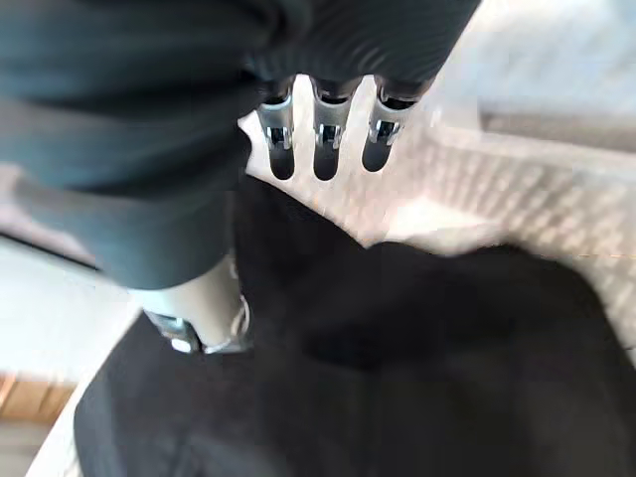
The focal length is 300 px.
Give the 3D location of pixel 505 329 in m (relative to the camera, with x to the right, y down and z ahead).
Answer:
(0.128, 0.052, 0.197)

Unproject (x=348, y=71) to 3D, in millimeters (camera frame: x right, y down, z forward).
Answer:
(9, -40, 68)

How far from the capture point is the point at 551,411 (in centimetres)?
16.2

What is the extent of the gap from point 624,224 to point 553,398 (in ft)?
0.449

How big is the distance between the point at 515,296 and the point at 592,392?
0.067 metres

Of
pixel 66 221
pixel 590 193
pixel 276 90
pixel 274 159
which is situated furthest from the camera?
pixel 590 193

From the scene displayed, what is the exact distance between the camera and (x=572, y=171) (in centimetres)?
21.7

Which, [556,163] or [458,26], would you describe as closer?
[458,26]

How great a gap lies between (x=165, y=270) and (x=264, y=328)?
131 mm

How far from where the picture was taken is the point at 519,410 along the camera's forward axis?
0.163m

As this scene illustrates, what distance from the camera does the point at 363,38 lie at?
0.196 ft

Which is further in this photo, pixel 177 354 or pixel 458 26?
pixel 177 354

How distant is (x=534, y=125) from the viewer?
9.11 inches

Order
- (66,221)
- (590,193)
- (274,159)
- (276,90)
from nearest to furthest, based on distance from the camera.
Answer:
1. (66,221)
2. (276,90)
3. (274,159)
4. (590,193)

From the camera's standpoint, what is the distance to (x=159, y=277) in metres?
0.079

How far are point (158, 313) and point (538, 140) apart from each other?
280 mm

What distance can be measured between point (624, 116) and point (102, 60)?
30.7 cm

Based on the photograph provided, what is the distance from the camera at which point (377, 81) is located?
0.111 metres

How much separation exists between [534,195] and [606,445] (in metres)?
0.164

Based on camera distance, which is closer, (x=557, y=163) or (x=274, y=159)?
(x=274, y=159)

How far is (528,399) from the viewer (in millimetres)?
166

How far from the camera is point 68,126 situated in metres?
0.045

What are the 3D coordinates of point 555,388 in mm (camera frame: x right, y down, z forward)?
(139, 78, 169)
